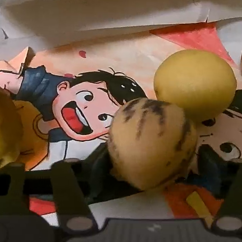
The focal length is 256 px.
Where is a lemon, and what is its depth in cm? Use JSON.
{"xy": [194, 83], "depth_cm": 17.1}
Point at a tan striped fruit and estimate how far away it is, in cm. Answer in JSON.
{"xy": [152, 141], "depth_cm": 12.4}
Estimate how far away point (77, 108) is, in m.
0.196
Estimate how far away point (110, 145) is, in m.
0.132
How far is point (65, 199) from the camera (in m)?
0.071
